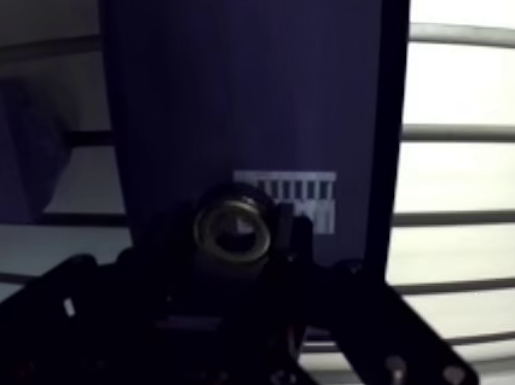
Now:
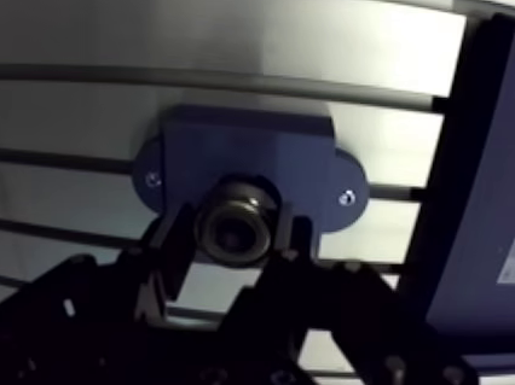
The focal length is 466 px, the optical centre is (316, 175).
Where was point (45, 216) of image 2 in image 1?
out of view
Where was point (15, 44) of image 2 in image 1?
out of view
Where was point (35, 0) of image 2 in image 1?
out of view
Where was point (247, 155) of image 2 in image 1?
out of view
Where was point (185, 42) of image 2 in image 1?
out of view
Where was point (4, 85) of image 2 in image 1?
out of view
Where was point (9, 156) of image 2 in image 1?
out of view
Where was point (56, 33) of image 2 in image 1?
out of view
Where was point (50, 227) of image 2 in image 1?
out of view
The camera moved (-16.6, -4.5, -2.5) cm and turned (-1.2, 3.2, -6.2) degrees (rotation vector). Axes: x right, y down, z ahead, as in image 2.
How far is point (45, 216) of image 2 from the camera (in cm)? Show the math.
Match in image 1: out of view, so can't triangulate
Estimated depth ≈ 24.0 cm
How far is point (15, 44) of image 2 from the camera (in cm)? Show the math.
Match in image 1: out of view, so can't triangulate
Estimated depth ≈ 19.3 cm
